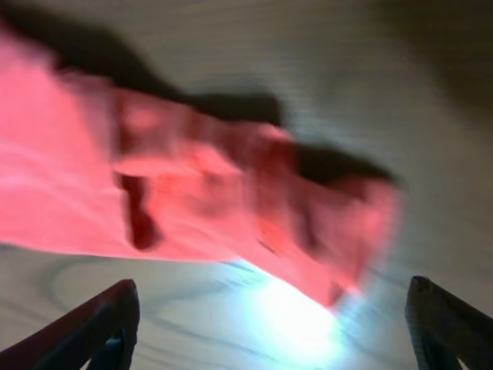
Is the red cloth at <93, 170> on the gripper's right or left side? Answer in JSON.
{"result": "left"}
How far forward is the red cloth at <93, 170>, measured from the fingertips along where the gripper points (m)? Roughly is fine. Answer in JSON.
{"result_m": 0.11}
